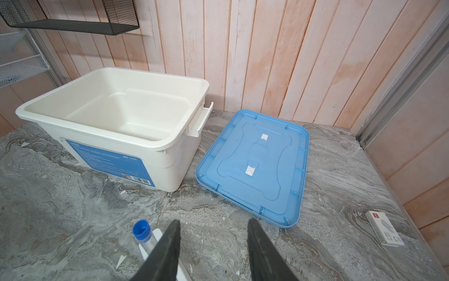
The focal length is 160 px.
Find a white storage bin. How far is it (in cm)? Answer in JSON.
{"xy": [125, 118], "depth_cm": 52.3}
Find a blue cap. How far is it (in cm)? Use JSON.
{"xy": [141, 228], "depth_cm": 16.3}
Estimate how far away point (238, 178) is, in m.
0.388
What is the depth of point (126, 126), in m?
0.527
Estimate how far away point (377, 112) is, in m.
0.478
